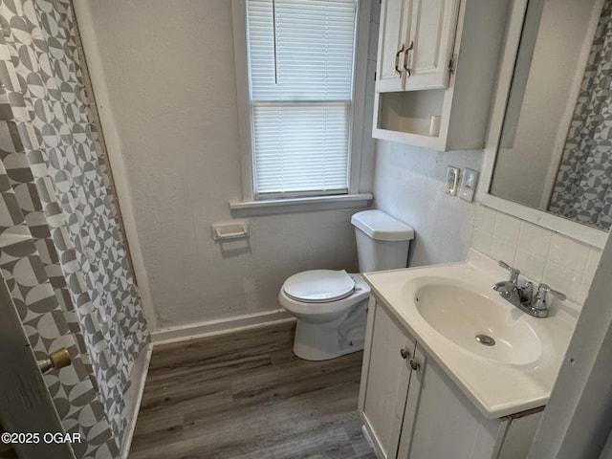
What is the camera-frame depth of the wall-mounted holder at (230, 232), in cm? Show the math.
Opposite edges: (212, 233), (248, 228)
True size across the view ≈ 22.5 cm
Size in pixels = √((248 − 212)² + (233 − 228)²) = 36 px
Focal length ≈ 320 px
Depth = focal length × true size / size in pixels = 320 × 22.5 / 36 = 200.0 cm
